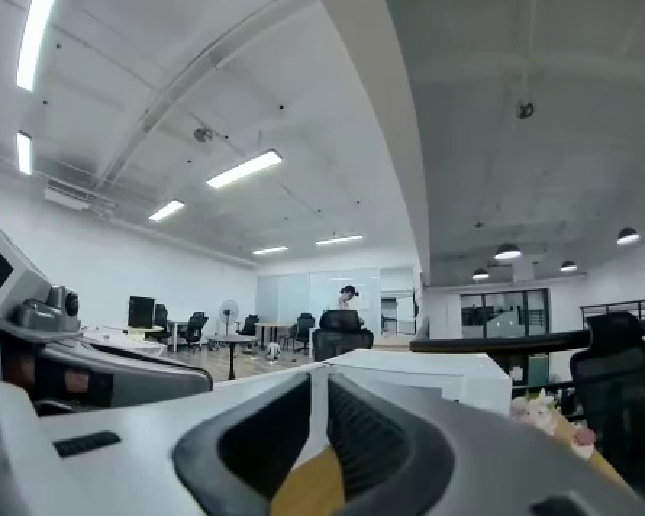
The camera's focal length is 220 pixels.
(1) Estimate depth: the surface at (x=467, y=110). I need it in metres. Round it.
Solution: 1.7
(2) Do you think the surface at (x=248, y=308) or the surface at (x=342, y=168) is closer to the camera?
Solution: surface at (x=342, y=168)
(3) Tell me the distance from the viewpoint to the surface at (x=506, y=226). I need it in metres. Round it.
Solution: 3.4
(4) Range to the surface at (x=290, y=157)? I need it in metres. Round it.
Solution: 2.9
(5) Would you say the surface at (x=257, y=89) is behind the surface at (x=357, y=203), depth-wise, from the camera's view? Answer yes or no.
Solution: No
(6) need distance the surface at (x=248, y=308) to the surface at (x=467, y=110)
I need it in metres. Round it.
Solution: 5.5
(7) Tell me how far it is between the surface at (x=257, y=89) and the surface at (x=506, y=226). I need it in metres. Round it.
Solution: 4.5
